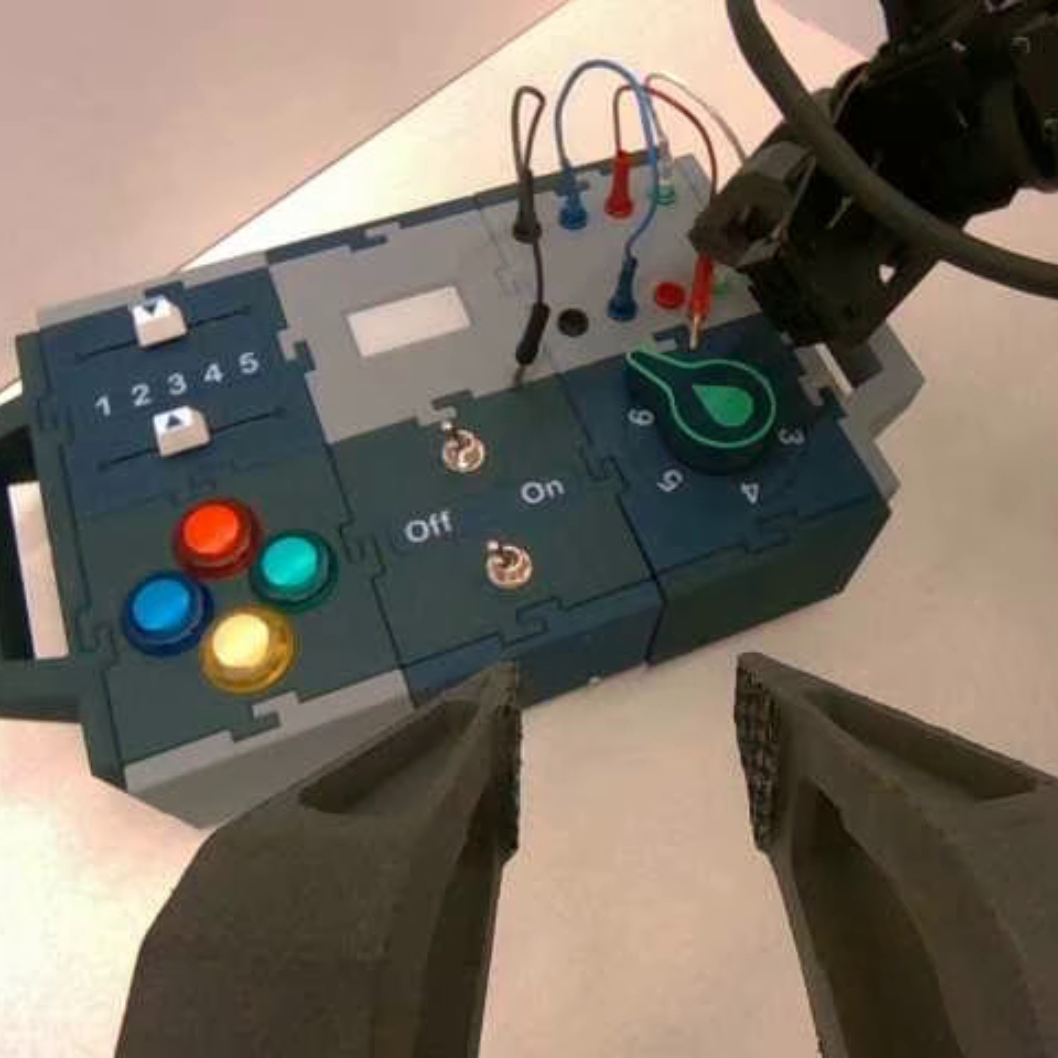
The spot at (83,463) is 3.4 in above the table.
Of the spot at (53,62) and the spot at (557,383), the spot at (557,383) is lower.
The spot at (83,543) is 3.5 in above the table.
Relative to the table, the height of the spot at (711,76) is 0.0 in.
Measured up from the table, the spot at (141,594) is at 3.8 in.
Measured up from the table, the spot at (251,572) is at 3.5 in.
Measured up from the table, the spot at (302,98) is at 1.9 in.
